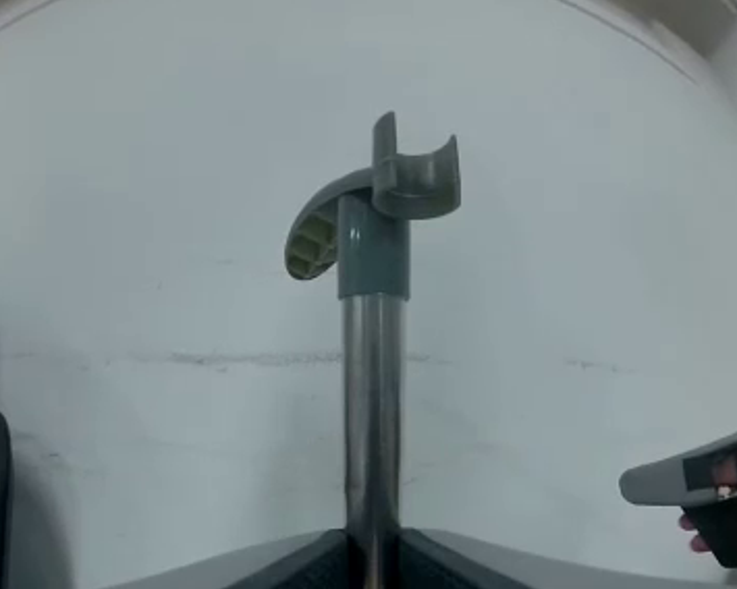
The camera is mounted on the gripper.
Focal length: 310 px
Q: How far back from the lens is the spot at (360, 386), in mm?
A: 85 mm
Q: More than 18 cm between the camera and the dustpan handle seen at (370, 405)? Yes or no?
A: no
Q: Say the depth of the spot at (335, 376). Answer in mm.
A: 299 mm
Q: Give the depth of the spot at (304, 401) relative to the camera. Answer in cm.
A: 28.8 cm
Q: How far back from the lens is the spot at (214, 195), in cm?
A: 34.7 cm
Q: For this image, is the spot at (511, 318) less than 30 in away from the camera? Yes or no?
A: yes
